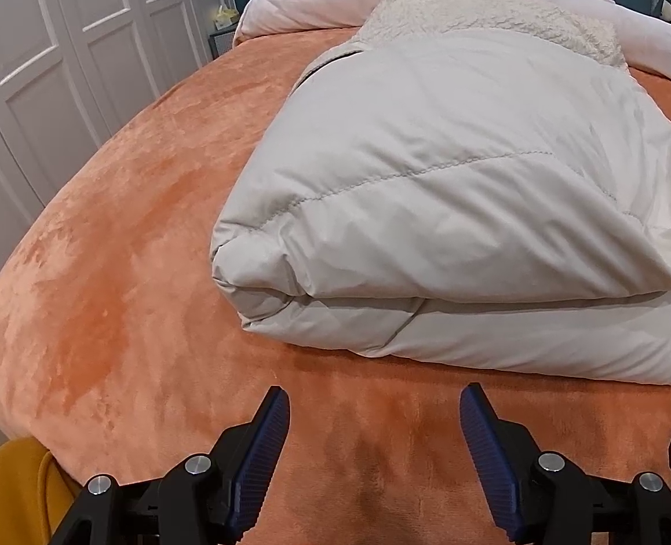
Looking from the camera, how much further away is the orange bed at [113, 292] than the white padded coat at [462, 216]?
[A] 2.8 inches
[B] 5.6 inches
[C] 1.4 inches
B

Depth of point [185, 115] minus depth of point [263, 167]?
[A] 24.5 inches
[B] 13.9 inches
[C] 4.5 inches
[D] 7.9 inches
B

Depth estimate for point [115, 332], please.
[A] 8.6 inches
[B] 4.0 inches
A

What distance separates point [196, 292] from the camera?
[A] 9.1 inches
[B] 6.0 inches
A

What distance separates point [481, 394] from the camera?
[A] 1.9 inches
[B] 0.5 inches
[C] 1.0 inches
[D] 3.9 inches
D

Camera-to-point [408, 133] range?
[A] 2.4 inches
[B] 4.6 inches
B

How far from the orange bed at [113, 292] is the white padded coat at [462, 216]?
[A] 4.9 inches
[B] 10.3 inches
B

